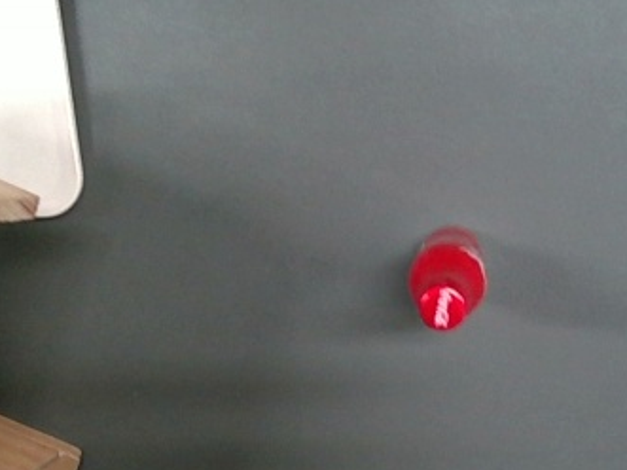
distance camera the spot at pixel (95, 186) 64.4 cm
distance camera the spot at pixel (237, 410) 64.5 cm
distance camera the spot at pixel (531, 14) 55.7 cm
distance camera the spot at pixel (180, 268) 63.9 cm
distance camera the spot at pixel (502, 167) 57.5 cm
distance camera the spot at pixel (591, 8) 54.8 cm
